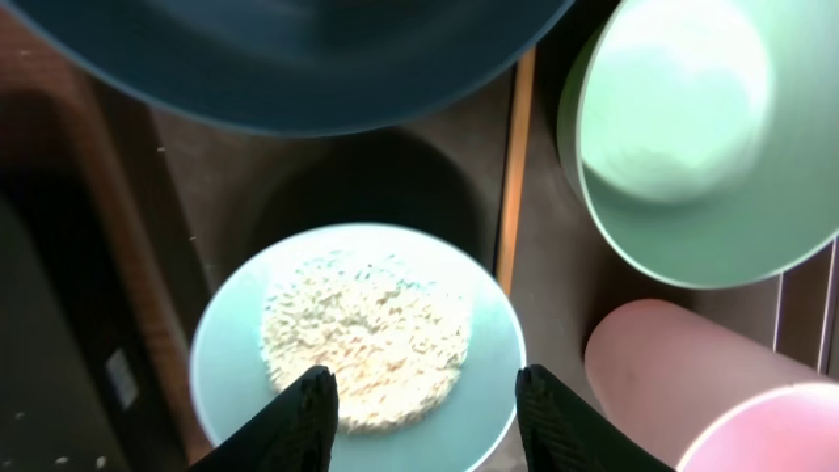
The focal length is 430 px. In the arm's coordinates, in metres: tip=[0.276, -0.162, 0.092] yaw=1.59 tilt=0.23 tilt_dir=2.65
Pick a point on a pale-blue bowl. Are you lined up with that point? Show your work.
Pale-blue bowl: at (447, 443)
Spot straight below the gripper: (397, 264)
Offset right in the picture ≈ 0.019 m
Offset up in the picture ≈ -0.070 m
Picture right, in the arm's axes = (cos(yaw), sin(yaw)) = (cos(1.59), sin(1.59)) = (-0.019, 1.000)
Picture up, in the arm's axes = (-sin(yaw), cos(yaw)) = (-1.000, -0.019)
Move = offset right · picture right + offset up · picture up = 0.019 · (-0.019, 1.000) + (-0.070) · (-1.000, -0.019) = (0.070, 0.020) m
Goal = tip + move = (0.276, -0.162) + (0.070, 0.020) = (0.346, -0.142) m
Length of the move = √(0.070² + 0.020²) = 0.073 m
Lined up (within 0.02 m)? 0.073 ≥ 0.02, so no
